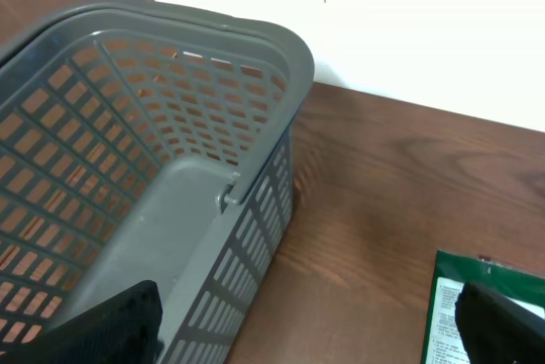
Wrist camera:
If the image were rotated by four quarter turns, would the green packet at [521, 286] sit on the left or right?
right
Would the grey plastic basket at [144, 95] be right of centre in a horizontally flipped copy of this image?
yes
